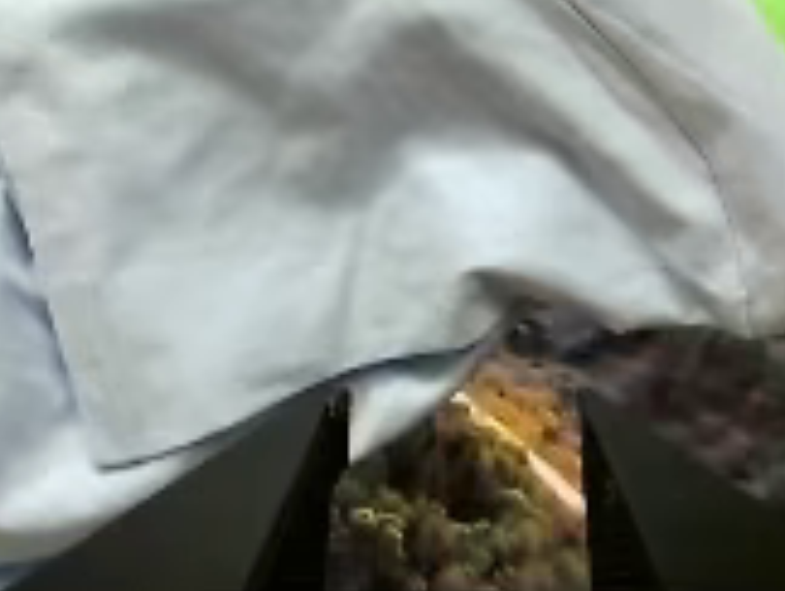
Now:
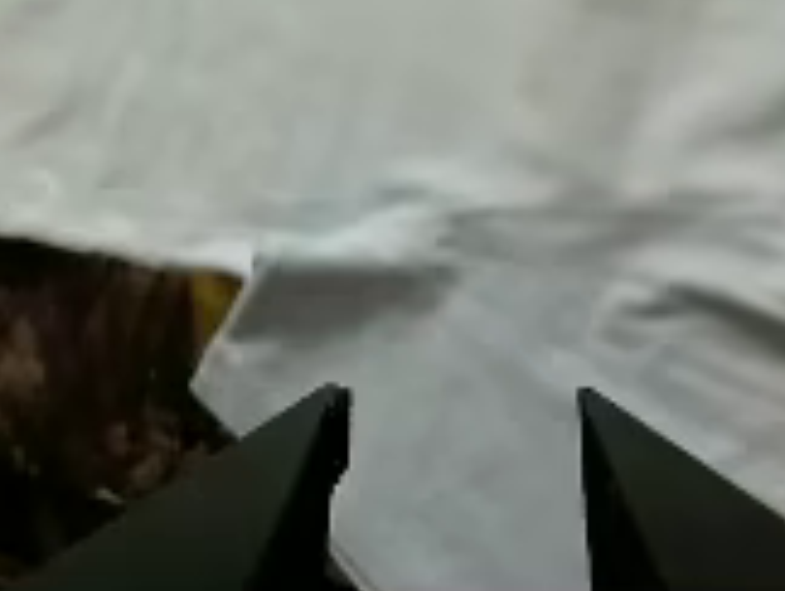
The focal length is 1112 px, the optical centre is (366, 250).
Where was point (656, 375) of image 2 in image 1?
hidden
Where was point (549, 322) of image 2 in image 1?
hidden
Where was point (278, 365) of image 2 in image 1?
hidden
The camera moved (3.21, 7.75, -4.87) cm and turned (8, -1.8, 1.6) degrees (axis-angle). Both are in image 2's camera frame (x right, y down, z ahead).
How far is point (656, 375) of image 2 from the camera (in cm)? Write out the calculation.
Same point in image 1: hidden, so can't triangulate
Depth ≈ 34.3 cm
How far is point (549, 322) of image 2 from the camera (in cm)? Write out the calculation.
Same point in image 1: hidden, so can't triangulate
Depth ≈ 35.4 cm
